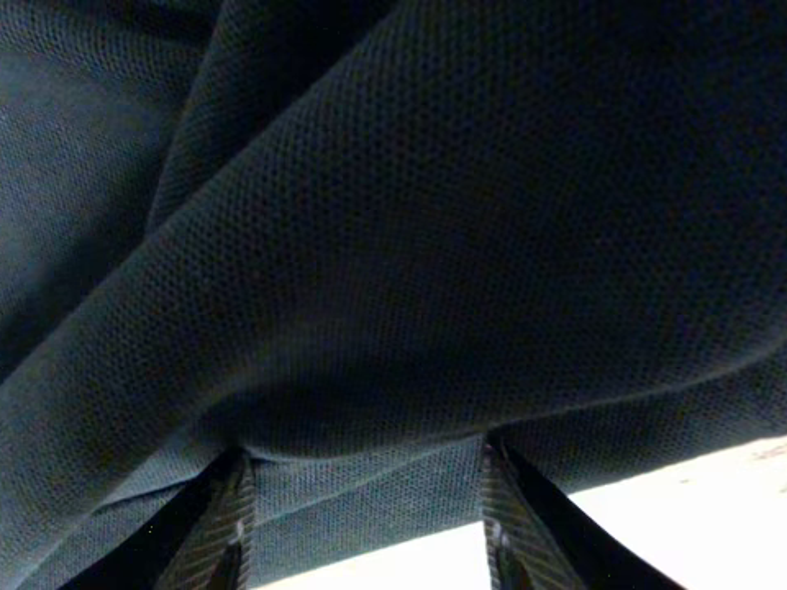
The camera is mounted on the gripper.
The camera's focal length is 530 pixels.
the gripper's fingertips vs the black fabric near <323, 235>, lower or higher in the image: Lower.
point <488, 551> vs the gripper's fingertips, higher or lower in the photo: Lower.
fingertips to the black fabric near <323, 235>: 53 millimeters.
